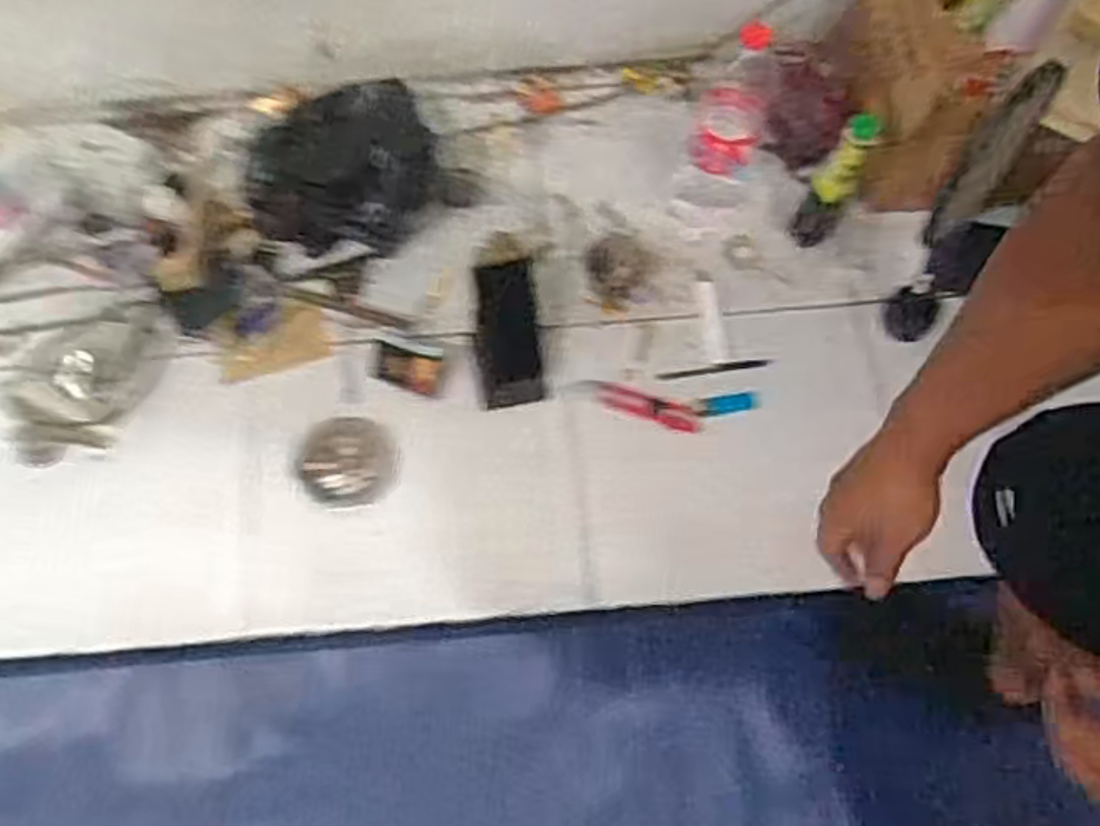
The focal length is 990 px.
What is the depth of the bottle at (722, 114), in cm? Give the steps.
Endpoints: (760, 21), (697, 230)
Actual size ≈ 28.3 cm
Apparent size = √((760 − 697)² + (230 − 21)²) = 218 px
Depth = focal length × actual size / apparent size = 990 × 28.3 / 218 = 128.5 cm
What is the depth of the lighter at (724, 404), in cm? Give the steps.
Endpoints: (698, 408), (758, 398)
Actual size ≈ 7.9 cm
Apparent size = √((758 − 698)² + (408 − 398)²) = 61 px
Depth = focal length × actual size / apparent size = 990 × 7.9 / 61 = 128.2 cm
